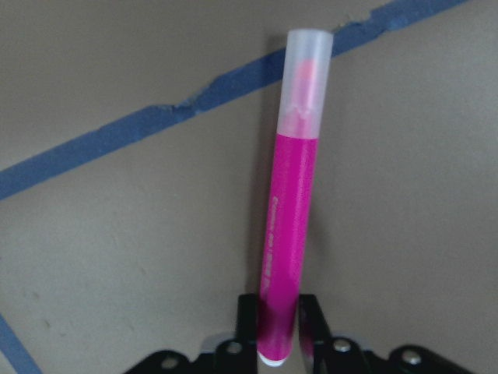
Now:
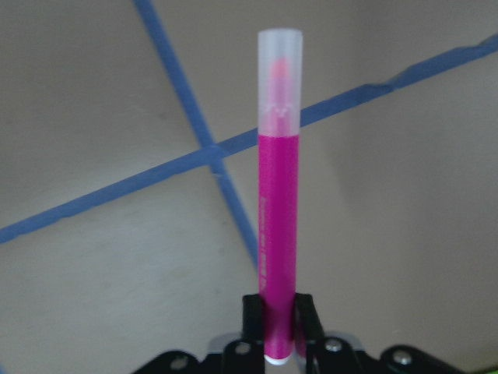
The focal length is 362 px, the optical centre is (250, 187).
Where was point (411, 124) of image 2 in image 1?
[230, 164]
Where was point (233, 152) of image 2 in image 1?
out of view
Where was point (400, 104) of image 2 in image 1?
[209, 135]
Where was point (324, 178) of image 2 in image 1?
[112, 249]
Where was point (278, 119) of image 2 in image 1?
moved
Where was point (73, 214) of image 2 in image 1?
out of view
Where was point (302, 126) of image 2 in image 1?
[62, 172]
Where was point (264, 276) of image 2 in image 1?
moved
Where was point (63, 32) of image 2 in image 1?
out of view
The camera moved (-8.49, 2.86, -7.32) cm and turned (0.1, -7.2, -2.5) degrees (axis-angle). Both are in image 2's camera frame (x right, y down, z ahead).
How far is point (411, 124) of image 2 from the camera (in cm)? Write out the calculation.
Match in image 1: (230, 164)
Lens distortion: small
With the camera's turn undone = (230, 164) rotated by (-0.1, 7.2, 2.5) degrees = (277, 165)
Shift in x = 277 - 411 = -134 px
Pixels from centre = 277 - 250 = 27 px
Depth = (focal length * move right - pixels from centre * move ahead) / shift = (362 * (-8.49) - 27 * (-7.32)) / (-134) = (-3073.38 - (-197.64)) / (-134) = -2875.74 / (-134) = 21.5 cm
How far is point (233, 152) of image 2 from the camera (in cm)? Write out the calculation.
Match in image 1: out of view, so can't triangulate
Depth by eye ≈ 22.6 cm
